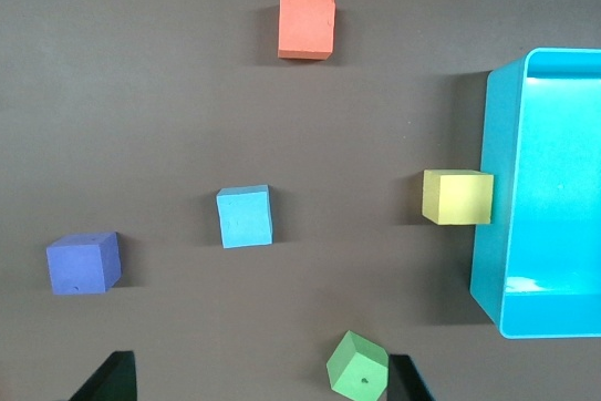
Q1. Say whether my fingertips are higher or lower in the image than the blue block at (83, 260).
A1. In the image, the fingertips appear lower than the blue block at (83, 260).

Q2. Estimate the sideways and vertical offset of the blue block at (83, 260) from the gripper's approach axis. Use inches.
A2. You'd move 9.1 inches left and 1.6 inches down.

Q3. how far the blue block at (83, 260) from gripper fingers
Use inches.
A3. About 16.0 inches from the blue block at (83, 260).

